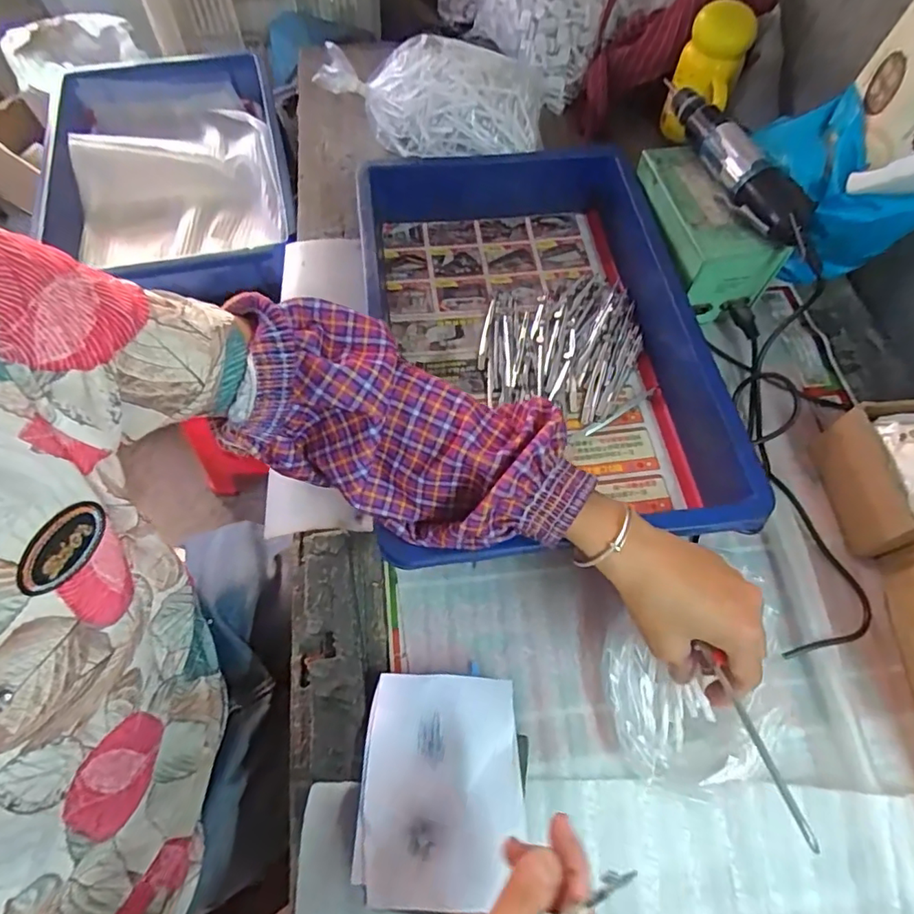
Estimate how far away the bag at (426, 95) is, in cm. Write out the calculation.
Edges: (314, 81), (535, 71)
Actual size ≈ 27.0 cm
Size in the image = √((535 − 314)² + (81 − 71)²) = 221 px
Focal length ≈ 540 px
Depth = focal length × actual size ÷ size in the image = 540 × 27.0 ÷ 221 = 66.0 cm
